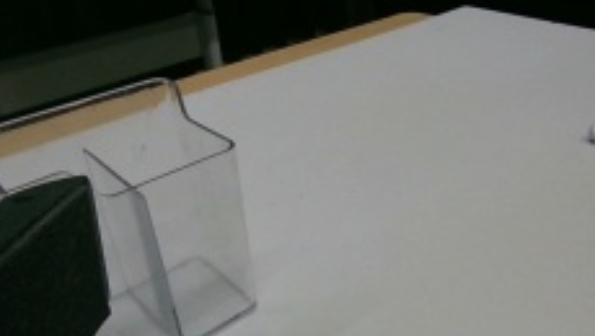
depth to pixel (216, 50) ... 200 cm.
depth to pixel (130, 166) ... 27 cm.
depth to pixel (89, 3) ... 183 cm.
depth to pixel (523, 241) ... 30 cm.
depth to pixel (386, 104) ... 49 cm.
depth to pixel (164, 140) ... 27 cm.
